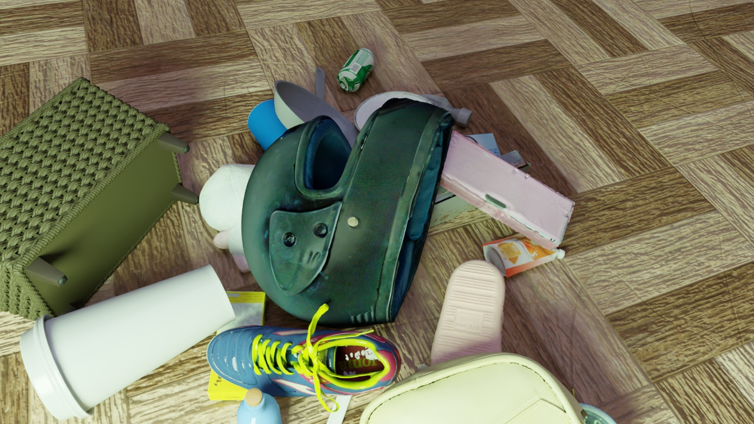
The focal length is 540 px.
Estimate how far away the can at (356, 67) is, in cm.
111.2
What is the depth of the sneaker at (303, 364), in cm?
63.9
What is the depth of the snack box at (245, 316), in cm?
73.0
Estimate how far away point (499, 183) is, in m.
0.83
